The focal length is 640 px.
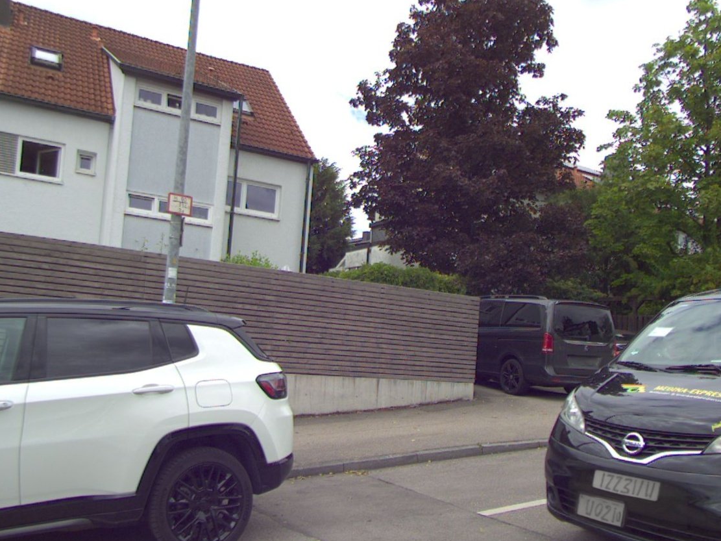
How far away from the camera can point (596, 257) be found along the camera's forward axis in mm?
23922

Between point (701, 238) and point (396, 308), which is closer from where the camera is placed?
point (396, 308)

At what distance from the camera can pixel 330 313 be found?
1032 cm

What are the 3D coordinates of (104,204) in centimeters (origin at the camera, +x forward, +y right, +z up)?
(1596, -650, 159)

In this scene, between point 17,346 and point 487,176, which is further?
point 487,176

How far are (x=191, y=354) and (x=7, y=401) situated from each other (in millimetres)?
1153

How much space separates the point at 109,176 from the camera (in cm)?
1524

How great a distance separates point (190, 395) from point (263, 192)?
1732 cm

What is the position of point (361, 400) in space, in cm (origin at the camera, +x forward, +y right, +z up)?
(1046, 0, -206)

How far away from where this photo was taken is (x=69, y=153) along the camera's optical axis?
1601cm

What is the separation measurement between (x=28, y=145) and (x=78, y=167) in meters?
3.20

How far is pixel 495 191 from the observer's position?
56.8 feet

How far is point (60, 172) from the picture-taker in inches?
626

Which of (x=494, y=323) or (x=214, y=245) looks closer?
(x=494, y=323)

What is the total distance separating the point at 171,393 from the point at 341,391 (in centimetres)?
646

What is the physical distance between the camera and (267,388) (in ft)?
14.6

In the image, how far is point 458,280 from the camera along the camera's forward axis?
57.7 feet

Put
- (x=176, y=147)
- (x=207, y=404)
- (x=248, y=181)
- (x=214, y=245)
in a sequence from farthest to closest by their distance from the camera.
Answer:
1. (x=248, y=181)
2. (x=214, y=245)
3. (x=176, y=147)
4. (x=207, y=404)

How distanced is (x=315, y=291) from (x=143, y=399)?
6.27 meters

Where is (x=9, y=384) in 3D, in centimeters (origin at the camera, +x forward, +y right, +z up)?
(352, -201, -63)

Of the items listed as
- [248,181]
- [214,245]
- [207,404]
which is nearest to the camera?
[207,404]

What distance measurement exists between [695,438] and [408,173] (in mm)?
14925

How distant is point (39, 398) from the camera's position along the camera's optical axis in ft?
11.7
